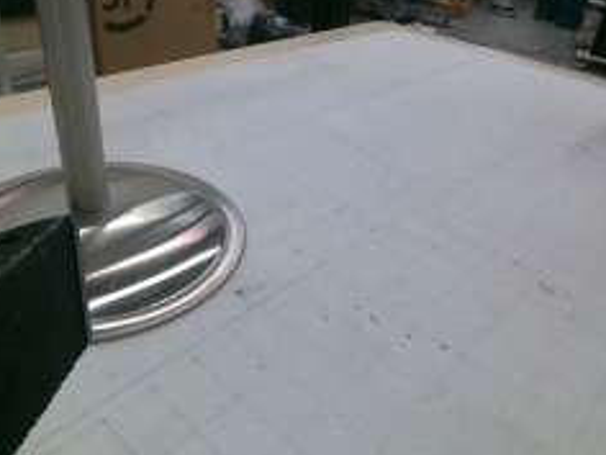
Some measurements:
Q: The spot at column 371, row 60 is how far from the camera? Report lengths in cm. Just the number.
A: 57.6
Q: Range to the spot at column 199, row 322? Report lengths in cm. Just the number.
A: 23.0
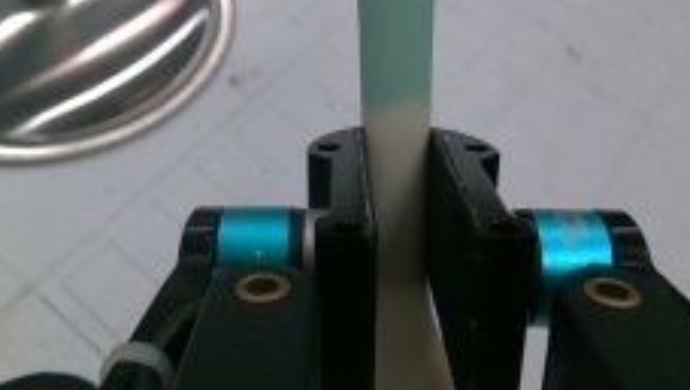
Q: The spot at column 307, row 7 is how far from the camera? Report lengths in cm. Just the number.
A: 28.4
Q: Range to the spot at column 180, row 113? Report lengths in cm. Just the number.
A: 24.6
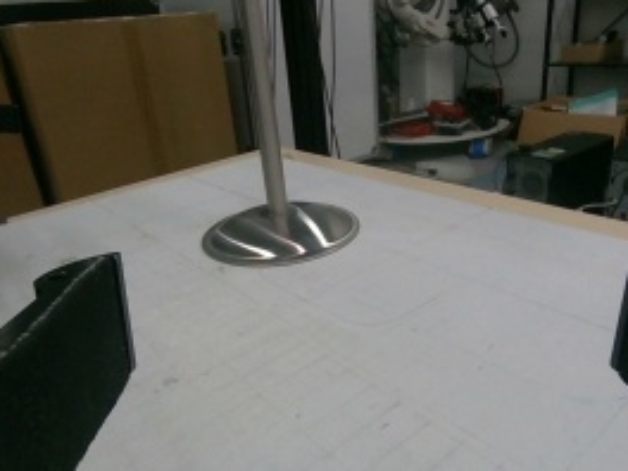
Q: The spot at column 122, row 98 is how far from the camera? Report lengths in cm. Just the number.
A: 172.0
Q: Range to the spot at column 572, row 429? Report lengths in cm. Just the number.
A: 23.0
